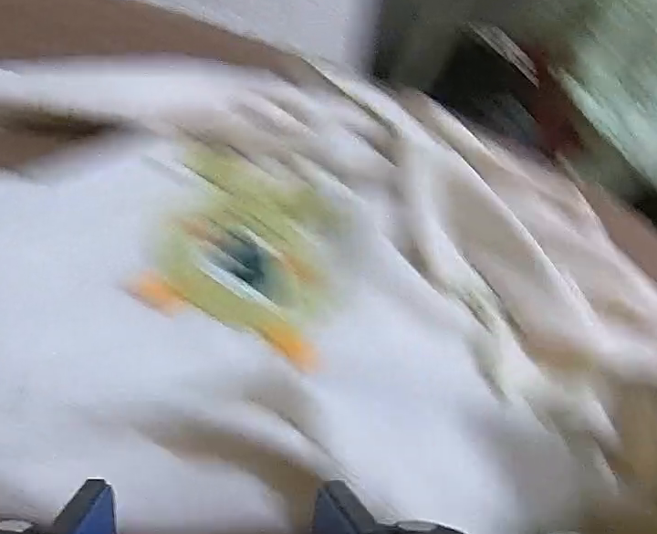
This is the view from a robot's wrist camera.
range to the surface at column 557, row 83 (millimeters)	1132
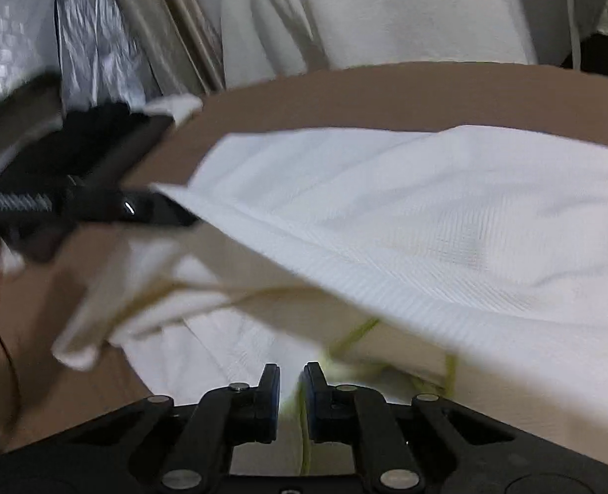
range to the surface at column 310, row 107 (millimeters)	479
